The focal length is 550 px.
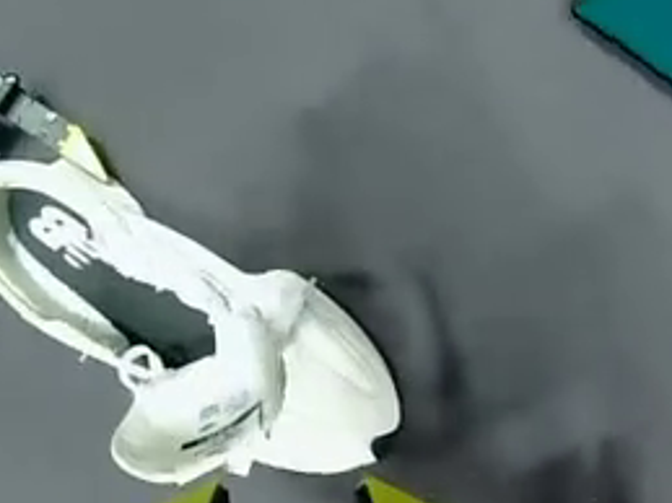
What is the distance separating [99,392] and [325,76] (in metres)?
0.261

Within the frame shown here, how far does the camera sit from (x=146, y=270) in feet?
0.889

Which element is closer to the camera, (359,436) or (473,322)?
(359,436)

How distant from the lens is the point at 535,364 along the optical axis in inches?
13.25

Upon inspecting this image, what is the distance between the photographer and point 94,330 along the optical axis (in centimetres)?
30.9

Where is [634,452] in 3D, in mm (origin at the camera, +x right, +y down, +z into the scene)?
(216, 138, 332)

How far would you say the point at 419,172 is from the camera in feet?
1.124

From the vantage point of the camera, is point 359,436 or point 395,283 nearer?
point 359,436

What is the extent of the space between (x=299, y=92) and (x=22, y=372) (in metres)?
0.279

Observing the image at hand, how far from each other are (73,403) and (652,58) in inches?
18.68

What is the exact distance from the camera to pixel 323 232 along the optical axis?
0.343 m

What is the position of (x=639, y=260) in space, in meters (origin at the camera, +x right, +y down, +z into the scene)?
(0.208, 0.003, 0.336)

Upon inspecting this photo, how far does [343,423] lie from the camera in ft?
0.930

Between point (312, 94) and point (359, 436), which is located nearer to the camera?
point (359, 436)

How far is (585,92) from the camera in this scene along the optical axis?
34.0 cm

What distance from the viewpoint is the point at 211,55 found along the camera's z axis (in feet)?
1.143

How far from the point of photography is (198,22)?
1.146ft

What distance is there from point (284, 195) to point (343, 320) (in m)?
0.088

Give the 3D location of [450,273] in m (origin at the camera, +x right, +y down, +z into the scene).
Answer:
(0.072, 0.013, 0.340)

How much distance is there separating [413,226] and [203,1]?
0.212 m

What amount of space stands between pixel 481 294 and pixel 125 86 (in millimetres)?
275
